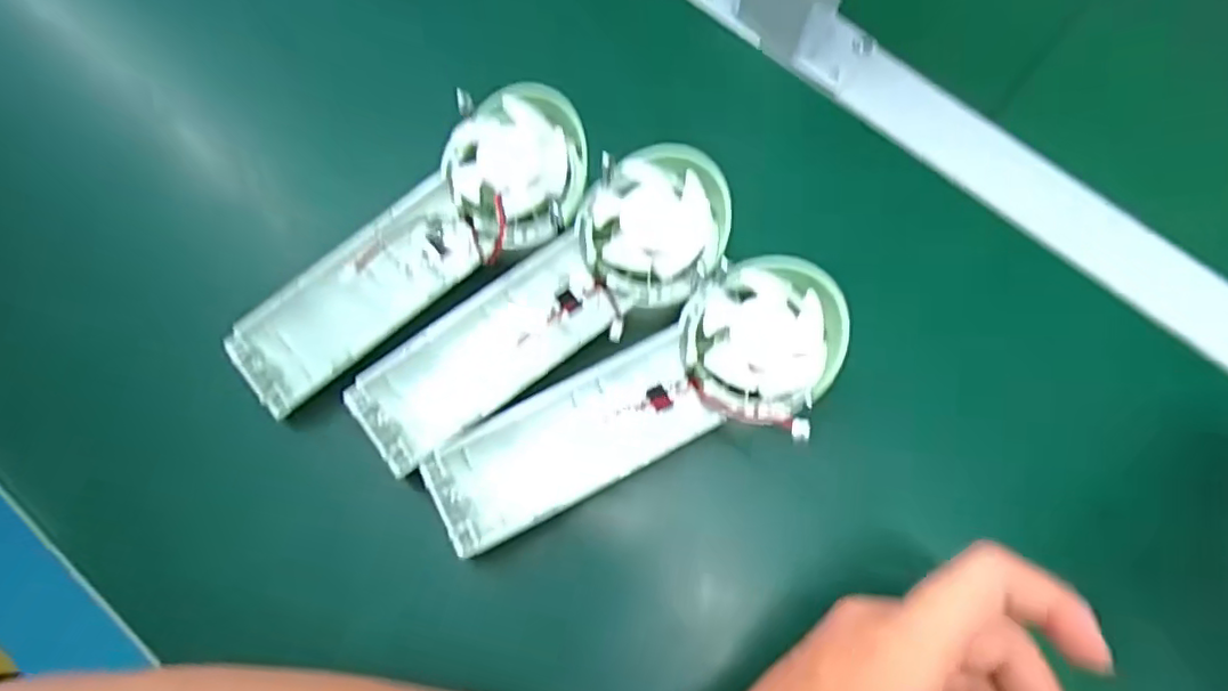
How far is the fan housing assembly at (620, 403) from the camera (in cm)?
28.2
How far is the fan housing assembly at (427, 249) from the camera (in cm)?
29.2
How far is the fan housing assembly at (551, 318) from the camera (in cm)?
29.2
